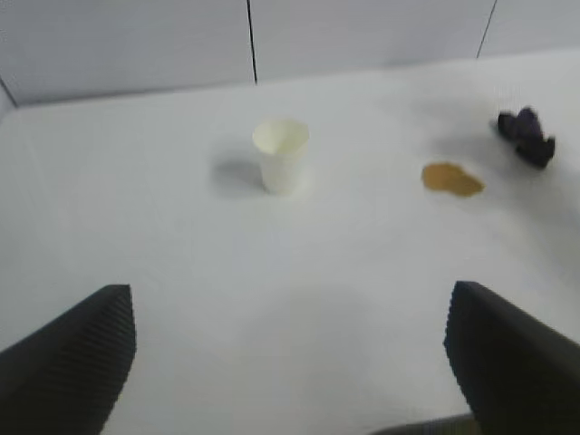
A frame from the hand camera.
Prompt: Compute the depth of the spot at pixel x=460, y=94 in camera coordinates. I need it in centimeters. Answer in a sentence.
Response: The z-distance from the camera to the spot at pixel x=460, y=94 is 76.7 centimeters.

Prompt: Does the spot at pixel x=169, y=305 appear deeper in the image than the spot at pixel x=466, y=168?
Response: No.

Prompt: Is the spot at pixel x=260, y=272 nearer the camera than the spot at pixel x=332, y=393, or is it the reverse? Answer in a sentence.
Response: Of the spot at pixel x=260, y=272 and the spot at pixel x=332, y=393, nearest the camera position is the spot at pixel x=332, y=393.

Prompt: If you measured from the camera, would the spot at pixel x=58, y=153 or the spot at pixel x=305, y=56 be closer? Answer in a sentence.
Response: In the depth comparison of the spot at pixel x=58, y=153 and the spot at pixel x=305, y=56, the closer one is the spot at pixel x=58, y=153.

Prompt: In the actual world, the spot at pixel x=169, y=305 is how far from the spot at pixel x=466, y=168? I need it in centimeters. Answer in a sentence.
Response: Measured point to point, the spot at pixel x=169, y=305 and the spot at pixel x=466, y=168 are 42.1 centimeters apart.

